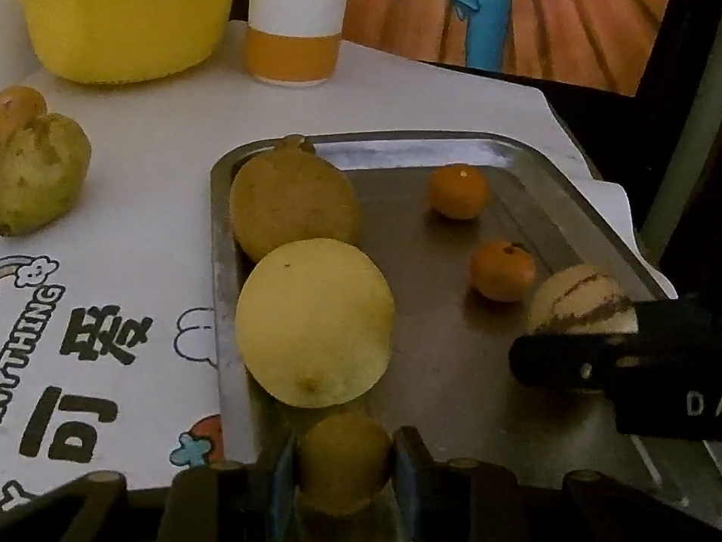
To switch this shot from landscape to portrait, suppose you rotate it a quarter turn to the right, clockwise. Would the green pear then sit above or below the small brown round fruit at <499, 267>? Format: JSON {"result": "above"}
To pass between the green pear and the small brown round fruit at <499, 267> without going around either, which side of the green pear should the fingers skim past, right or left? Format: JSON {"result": "right"}
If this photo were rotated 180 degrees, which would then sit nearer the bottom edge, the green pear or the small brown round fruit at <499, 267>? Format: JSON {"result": "the green pear"}
